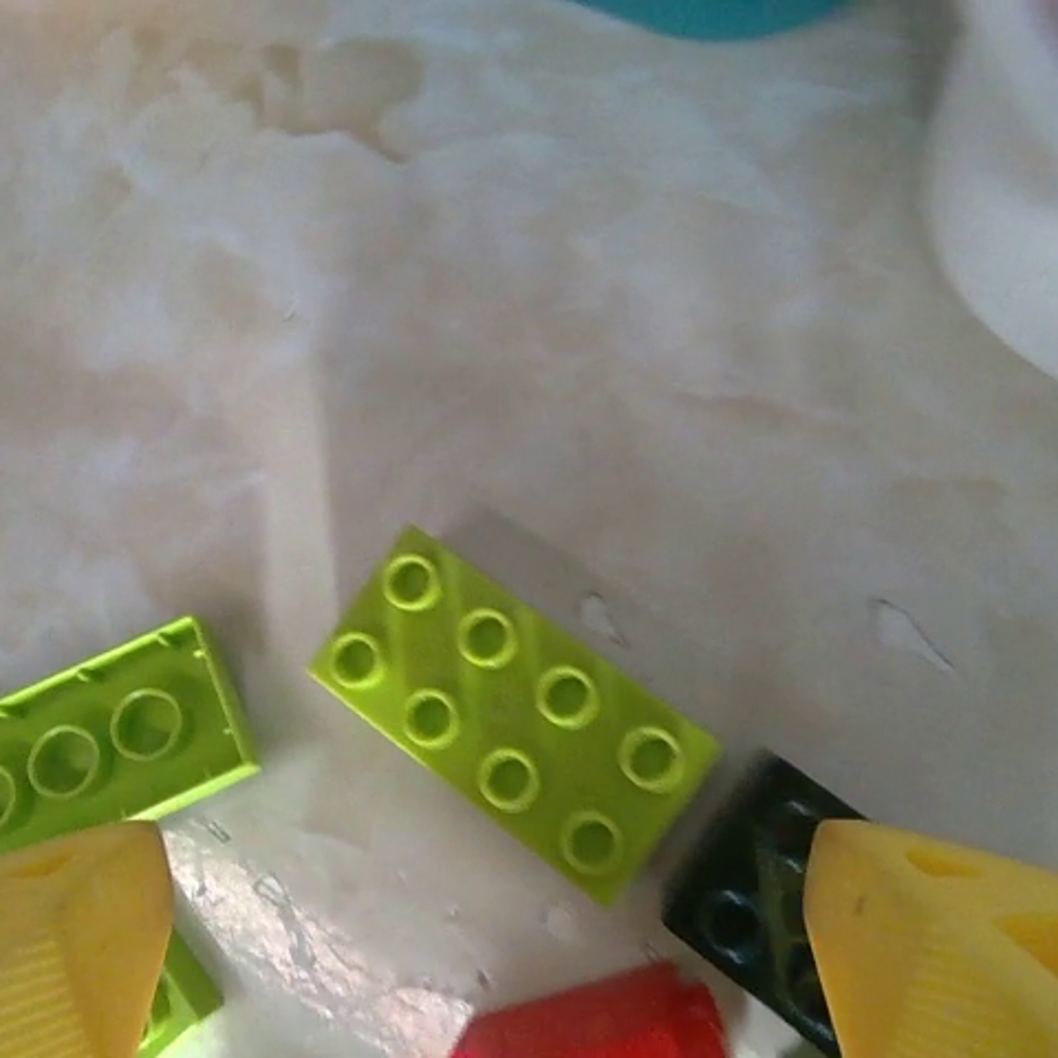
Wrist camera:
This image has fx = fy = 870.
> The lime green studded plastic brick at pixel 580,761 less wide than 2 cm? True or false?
false
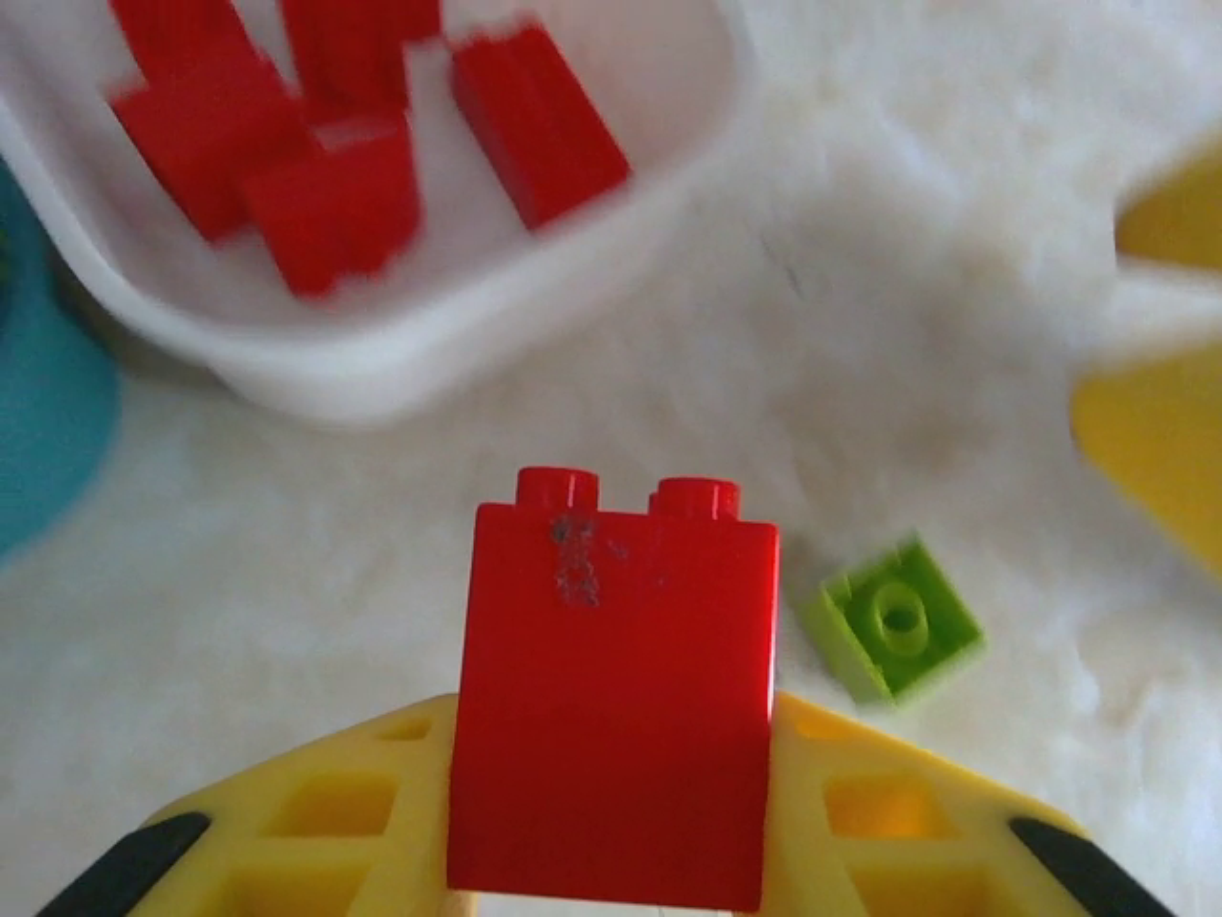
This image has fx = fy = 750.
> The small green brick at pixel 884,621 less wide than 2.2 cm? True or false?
false
